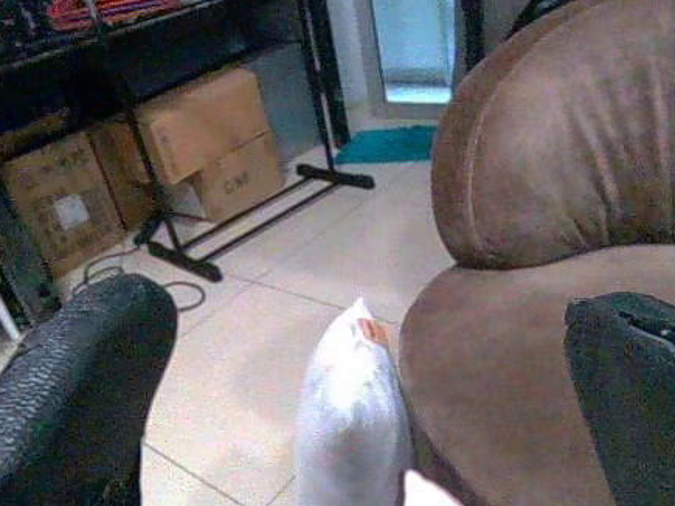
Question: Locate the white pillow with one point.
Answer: (348, 463)

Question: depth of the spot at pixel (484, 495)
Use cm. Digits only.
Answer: 61

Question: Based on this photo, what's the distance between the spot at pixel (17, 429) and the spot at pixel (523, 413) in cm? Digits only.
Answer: 62

